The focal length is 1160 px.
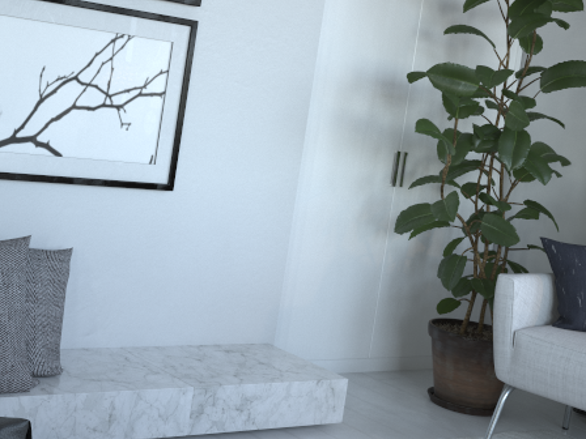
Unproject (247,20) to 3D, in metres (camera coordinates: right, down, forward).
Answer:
(-0.14, -0.62, 3.59)

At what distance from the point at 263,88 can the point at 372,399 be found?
3.71 feet

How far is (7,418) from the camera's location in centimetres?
201

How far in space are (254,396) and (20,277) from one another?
801 millimetres

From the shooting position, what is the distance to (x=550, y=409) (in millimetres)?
4314

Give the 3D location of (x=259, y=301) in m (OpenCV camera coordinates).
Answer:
(-0.11, 0.26, 3.84)

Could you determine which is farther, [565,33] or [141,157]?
[565,33]

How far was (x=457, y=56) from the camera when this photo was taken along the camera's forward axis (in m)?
4.39

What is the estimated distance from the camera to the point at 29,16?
3089 mm

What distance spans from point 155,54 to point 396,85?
1145 millimetres

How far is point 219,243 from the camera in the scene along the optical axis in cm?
369

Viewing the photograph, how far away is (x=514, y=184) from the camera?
4.21 metres

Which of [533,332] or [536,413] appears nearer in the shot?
[533,332]

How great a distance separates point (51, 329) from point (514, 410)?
5.98ft

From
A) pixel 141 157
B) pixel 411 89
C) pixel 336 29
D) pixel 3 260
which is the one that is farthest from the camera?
pixel 411 89

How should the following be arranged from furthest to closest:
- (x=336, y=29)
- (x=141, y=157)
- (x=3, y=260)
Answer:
(x=336, y=29) > (x=141, y=157) > (x=3, y=260)

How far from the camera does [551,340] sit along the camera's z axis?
140 inches

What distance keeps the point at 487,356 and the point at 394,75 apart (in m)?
1.02

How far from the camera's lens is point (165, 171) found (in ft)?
11.4

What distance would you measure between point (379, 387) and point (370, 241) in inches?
20.2

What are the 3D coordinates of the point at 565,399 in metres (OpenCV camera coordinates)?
(0.78, 0.51, 3.51)

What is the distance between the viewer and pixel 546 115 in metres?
4.14

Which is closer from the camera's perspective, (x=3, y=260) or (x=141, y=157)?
(x=3, y=260)
